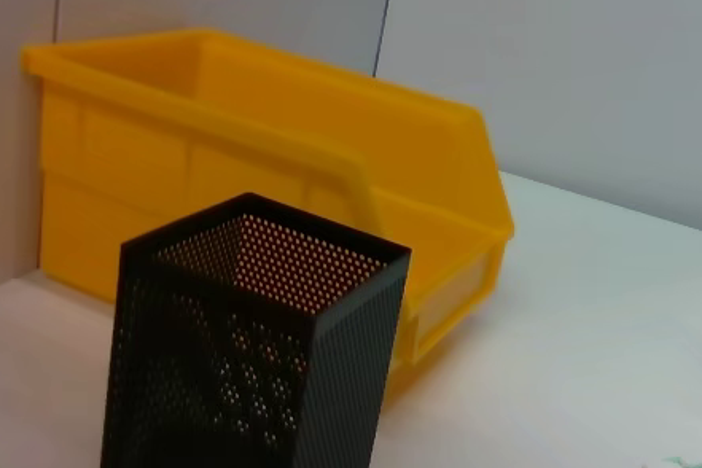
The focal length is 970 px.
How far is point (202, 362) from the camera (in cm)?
30.6
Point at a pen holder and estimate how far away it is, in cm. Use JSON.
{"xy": [258, 304], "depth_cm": 29.3}
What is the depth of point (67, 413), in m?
0.40
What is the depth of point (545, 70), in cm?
82.5
